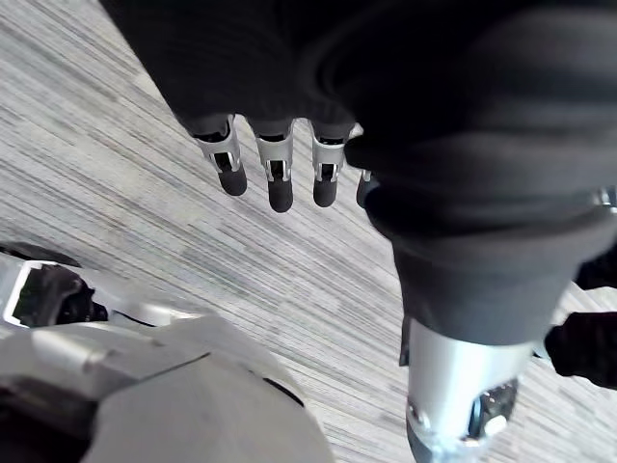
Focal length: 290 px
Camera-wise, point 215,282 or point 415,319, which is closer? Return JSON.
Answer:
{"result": "point 415,319"}
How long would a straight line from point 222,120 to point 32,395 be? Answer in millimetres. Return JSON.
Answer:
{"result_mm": 122}
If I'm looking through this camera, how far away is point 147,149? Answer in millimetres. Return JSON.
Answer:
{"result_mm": 550}
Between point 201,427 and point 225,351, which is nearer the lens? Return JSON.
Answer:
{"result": "point 201,427"}
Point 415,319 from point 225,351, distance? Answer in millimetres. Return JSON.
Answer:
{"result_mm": 147}
